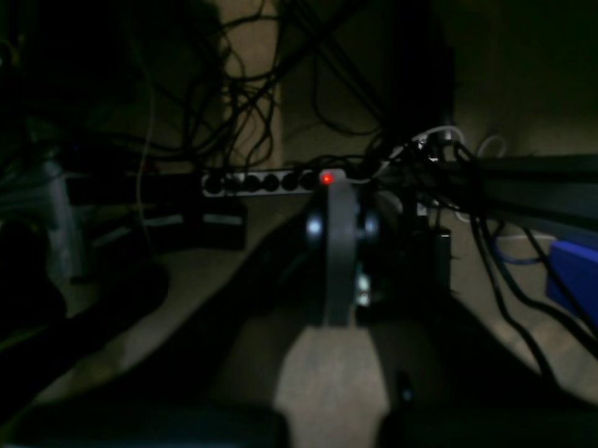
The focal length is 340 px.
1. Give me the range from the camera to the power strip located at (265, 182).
71.4 cm
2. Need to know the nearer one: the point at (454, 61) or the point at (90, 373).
The point at (454, 61)
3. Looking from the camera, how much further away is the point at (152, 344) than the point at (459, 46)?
16.4 cm
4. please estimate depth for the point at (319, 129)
77.4 cm
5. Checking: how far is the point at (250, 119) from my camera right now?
79.0 cm
